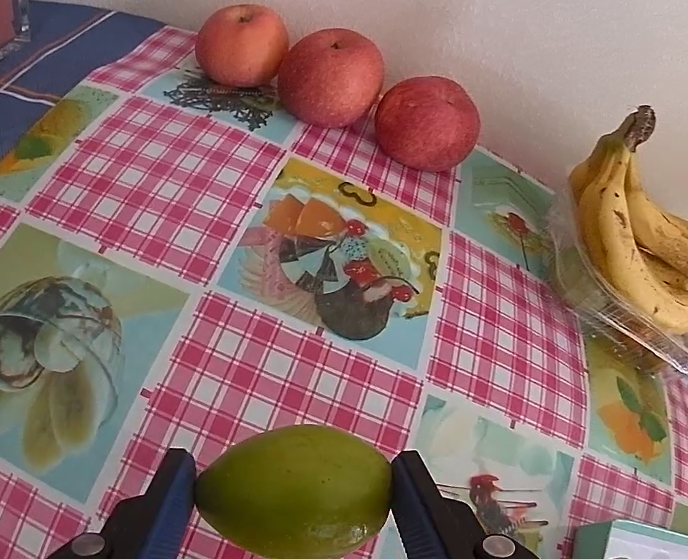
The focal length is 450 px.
how much further is pixel (570, 375) than pixel (193, 395) from the cam
79 mm.
Find the depth of pixel (484, 110).
361 mm.
Give the 3D distance separating pixel (193, 395) and pixel (484, 110).
328 mm.
the depth at pixel (118, 373)?
179 mm.
